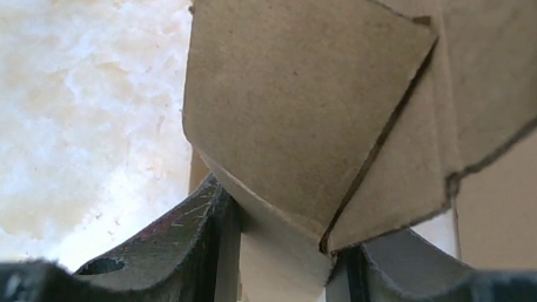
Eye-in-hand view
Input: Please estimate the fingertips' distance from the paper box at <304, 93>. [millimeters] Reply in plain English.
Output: The distance separating the paper box at <304, 93> from the fingertips is 80 mm.
